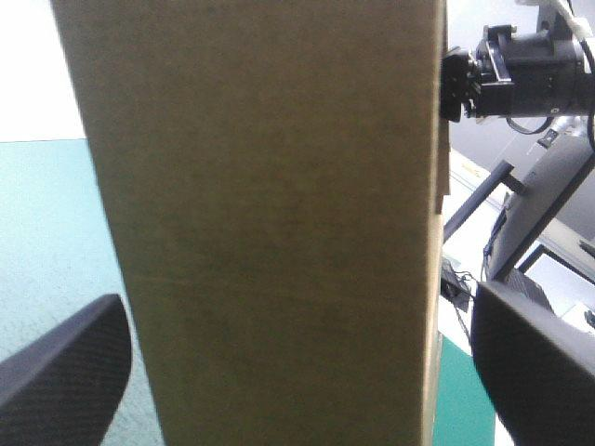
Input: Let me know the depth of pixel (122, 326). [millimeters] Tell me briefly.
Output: The depth of pixel (122, 326) is 115 millimeters.
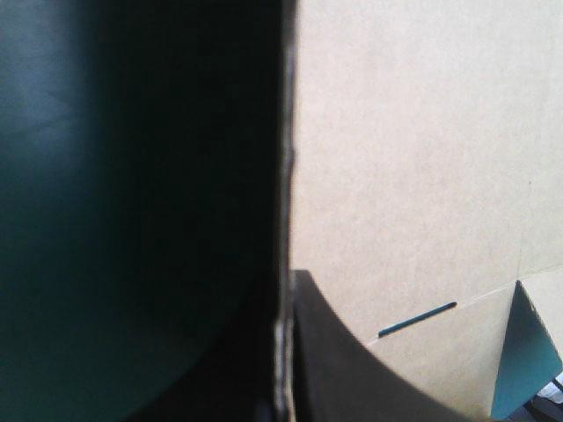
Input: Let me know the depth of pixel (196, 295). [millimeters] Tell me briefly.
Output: The depth of pixel (196, 295) is 150 millimeters.
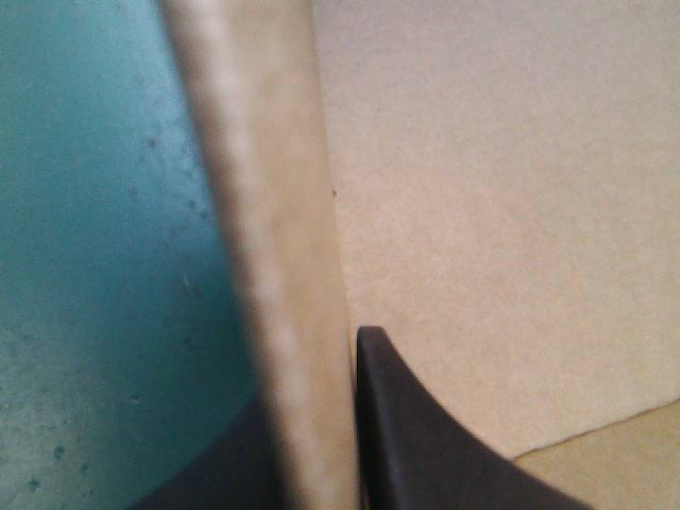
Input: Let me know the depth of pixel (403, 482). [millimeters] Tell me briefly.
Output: The depth of pixel (403, 482) is 63 millimeters.
